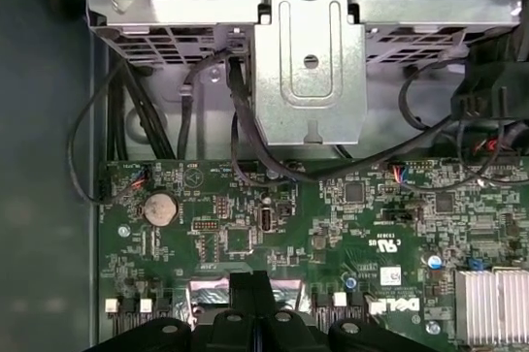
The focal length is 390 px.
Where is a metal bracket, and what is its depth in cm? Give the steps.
Location: (309, 47)
Endpoints: (255, 45), (364, 43)
Apparent span = sqrt((364 - 255)^2 + (45 - 43)^2) = 109 px
Physical span ≈ 4.7 cm
Distance from the camera = focal length * physical span / apparent span = 390 * 4.7 / 109 = 16.8 cm
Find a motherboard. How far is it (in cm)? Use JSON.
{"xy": [438, 268], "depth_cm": 24.2}
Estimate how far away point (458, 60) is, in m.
0.234
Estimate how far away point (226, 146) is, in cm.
25.9
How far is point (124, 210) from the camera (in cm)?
24.4
